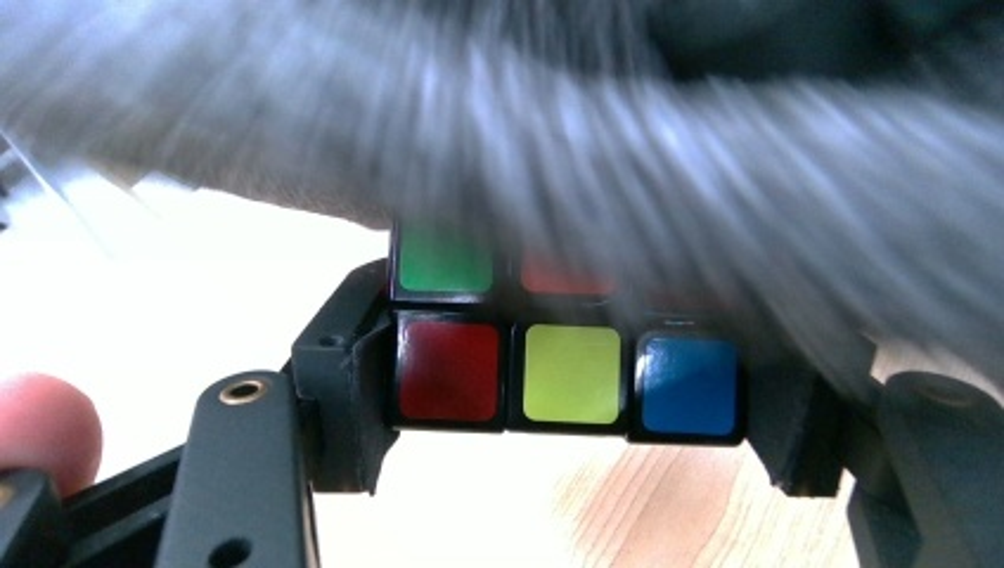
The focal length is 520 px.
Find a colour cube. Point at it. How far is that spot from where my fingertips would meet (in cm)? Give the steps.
Where the fingertips would meet: at (547, 293), depth ≈ 11.2 cm
Colour cube: at (569, 356), depth ≈ 8.2 cm
Forward = object depth - fingertip depth = 8.2 - 11.2 = -3.0 cm
Right of the fingertips ≈ 0.1 cm
Down from the fingertips ≈ 1.0 cm
Total distance = sqrt(forward^2 + right^2 + down^2) = sqrt((-3.0)^2 + 0.1^2 + 1.0^2) = 3.2 cm
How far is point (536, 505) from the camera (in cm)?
19.4
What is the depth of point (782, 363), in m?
0.075
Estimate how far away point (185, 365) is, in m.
0.313
